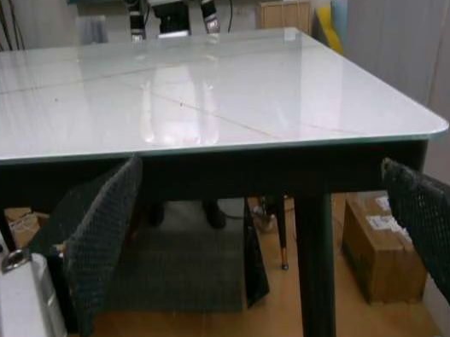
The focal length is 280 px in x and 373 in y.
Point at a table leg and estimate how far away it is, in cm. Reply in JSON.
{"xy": [312, 211], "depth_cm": 32.1}
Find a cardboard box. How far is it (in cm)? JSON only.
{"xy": [386, 264], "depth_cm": 97.7}
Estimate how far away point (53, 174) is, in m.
0.246
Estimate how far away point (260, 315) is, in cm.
104.3
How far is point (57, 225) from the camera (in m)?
0.076
